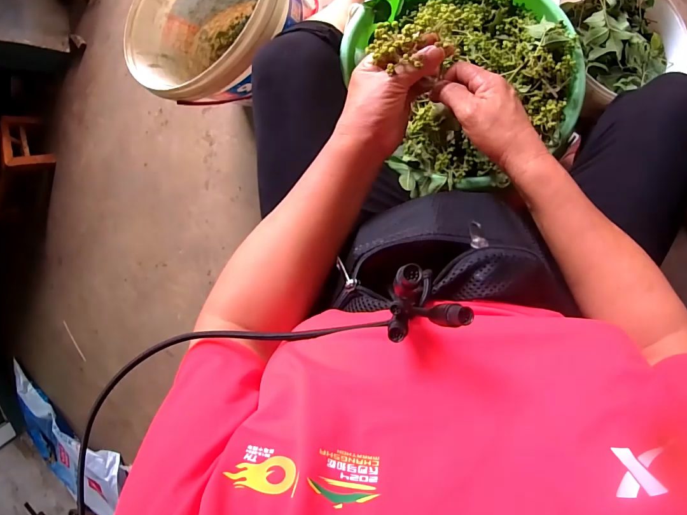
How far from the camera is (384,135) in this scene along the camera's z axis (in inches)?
13.65

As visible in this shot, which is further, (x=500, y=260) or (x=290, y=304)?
(x=290, y=304)

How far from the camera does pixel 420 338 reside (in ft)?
0.765

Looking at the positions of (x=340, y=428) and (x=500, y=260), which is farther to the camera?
(x=500, y=260)

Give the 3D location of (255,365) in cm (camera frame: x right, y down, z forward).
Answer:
(-6.7, 7.8, 27.4)

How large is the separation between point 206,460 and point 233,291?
164 millimetres

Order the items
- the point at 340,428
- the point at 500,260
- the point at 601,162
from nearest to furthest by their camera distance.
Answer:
the point at 340,428 < the point at 500,260 < the point at 601,162

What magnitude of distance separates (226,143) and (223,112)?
0.078 metres

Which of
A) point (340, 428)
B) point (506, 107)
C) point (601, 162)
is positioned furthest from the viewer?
point (601, 162)

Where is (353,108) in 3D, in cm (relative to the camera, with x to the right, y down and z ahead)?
(0.6, -13.6, 34.1)

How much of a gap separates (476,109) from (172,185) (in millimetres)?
876

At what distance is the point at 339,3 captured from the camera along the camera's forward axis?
0.623 m

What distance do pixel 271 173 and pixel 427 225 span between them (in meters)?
0.211

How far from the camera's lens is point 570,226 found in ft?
0.943

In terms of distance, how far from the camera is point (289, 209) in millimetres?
337

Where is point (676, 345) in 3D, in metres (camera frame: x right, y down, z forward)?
(0.257, 0.073, 0.219)

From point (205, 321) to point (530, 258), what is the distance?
272 millimetres

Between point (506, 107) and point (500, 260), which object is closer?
point (500, 260)

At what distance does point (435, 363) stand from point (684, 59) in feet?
2.145

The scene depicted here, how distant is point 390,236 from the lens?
0.313 metres

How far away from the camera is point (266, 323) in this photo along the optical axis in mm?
319

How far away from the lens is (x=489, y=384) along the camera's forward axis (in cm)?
19.6

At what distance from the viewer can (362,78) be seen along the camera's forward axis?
0.342 meters
